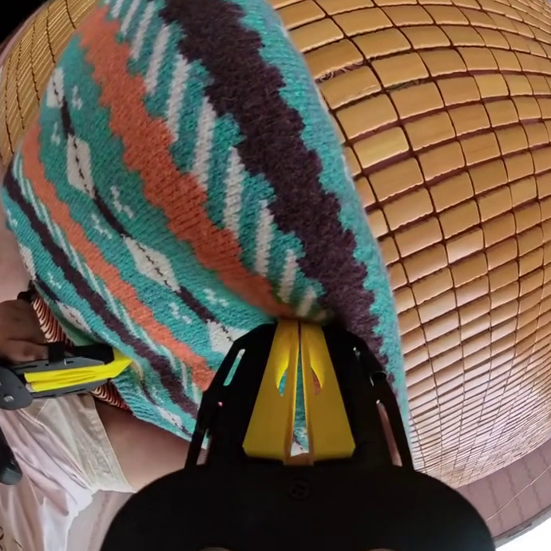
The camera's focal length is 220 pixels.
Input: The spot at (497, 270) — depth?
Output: 141 mm.
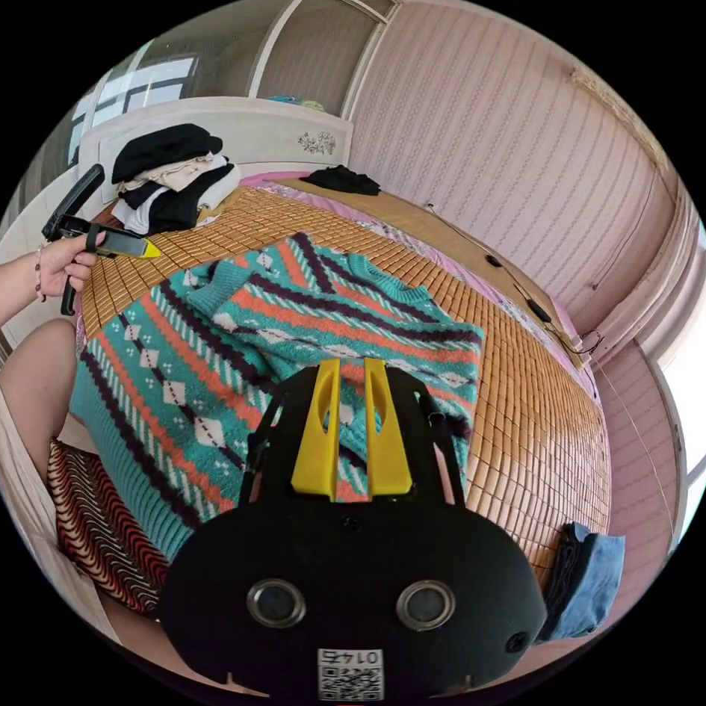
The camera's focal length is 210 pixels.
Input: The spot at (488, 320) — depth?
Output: 519 mm.
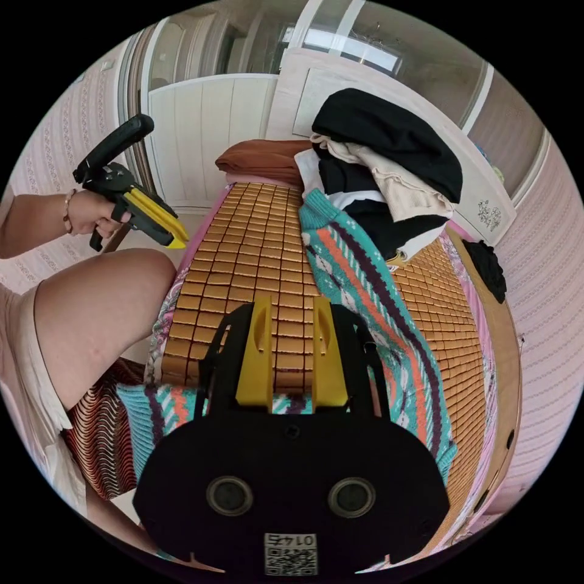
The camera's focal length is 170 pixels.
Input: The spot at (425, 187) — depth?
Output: 206 mm.
